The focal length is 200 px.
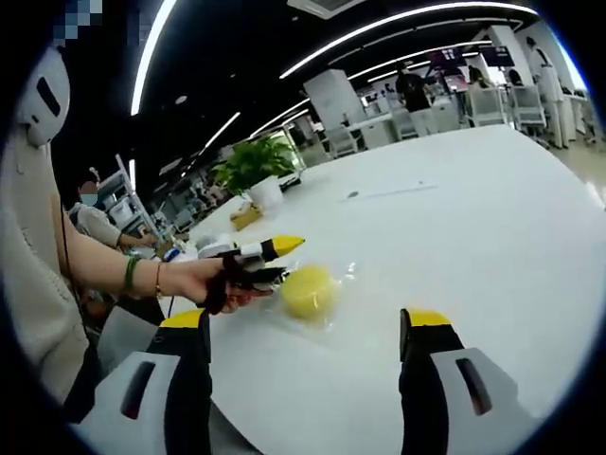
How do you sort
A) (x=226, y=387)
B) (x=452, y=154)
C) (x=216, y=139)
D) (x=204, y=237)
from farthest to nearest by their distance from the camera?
1. (x=216, y=139)
2. (x=452, y=154)
3. (x=204, y=237)
4. (x=226, y=387)

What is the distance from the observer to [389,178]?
569mm

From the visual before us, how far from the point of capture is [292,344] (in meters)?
0.242

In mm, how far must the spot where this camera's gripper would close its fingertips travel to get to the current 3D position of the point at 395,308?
146

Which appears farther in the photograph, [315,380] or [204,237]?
[204,237]

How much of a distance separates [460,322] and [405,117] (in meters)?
3.147

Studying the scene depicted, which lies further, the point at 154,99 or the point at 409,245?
the point at 154,99

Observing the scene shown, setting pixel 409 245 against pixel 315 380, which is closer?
pixel 315 380

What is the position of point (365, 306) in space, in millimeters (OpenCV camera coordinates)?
(82, 111, 245)

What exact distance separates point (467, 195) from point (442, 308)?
10.60 inches

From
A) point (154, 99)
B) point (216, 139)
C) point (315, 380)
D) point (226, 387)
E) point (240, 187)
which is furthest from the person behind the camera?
point (216, 139)

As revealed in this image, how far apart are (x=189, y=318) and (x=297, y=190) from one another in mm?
899

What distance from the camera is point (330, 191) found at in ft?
2.361

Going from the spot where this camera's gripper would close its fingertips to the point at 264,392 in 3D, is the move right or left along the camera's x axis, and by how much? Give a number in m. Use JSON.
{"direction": "left", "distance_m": 0.061}

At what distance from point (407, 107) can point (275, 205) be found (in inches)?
98.47

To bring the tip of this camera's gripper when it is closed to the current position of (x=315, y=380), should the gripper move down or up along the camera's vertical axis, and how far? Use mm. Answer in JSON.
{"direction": "down", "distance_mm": 124}

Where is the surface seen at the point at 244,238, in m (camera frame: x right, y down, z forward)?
(-0.220, 0.052, 0.718)

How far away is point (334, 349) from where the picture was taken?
8.20 inches

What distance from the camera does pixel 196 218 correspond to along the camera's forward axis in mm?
5107

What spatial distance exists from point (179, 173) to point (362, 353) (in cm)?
625.3

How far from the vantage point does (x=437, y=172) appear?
45.1cm

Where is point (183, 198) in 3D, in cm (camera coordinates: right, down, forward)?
(-353.2, -75.4, 505.7)

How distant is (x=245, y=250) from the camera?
0.953 feet

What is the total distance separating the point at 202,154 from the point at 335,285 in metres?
6.127

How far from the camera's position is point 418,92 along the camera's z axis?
6.203 ft

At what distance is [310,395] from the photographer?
16.2cm

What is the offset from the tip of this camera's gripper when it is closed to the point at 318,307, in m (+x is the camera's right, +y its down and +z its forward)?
(0.009, 0.061, 0.134)
